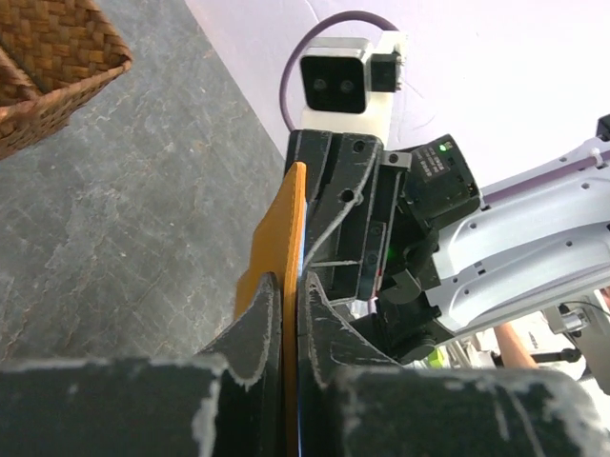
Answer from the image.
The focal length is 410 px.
- How much more depth does point (179, 135) have than the card holder at (283, 239)?
- Subtracting the depth of the card holder at (283, 239) from that of point (179, 135) gives 30.3 centimetres.
- I want to know how far point (179, 135) is from the card holder at (283, 239).
- The Euclidean distance from point (179, 135) to the card holder at (283, 239) measures 34.6 centimetres.
- Point (6, 140) is it farther from camera than point (412, 332)? True or false?
- false
